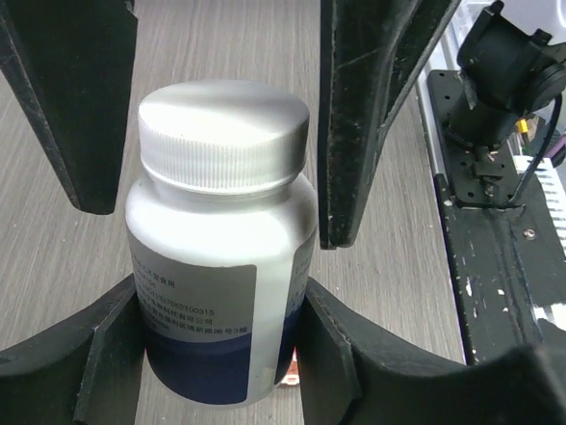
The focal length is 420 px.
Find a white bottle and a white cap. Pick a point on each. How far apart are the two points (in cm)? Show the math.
White bottle: at (221, 199), depth ~ 8.8 cm
White cap: at (221, 127), depth ~ 8.6 cm
Offset across the image ~ 1.5 cm
Depth offset = 8.8 - 8.6 = 0.2 cm
Total distance = sqrt(offset across the image**2 + depth offset**2) = sqrt(1.5**2 + 0.2**2) = 1.5 cm
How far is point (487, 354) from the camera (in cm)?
35.6
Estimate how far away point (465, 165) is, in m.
0.445
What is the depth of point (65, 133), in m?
0.102
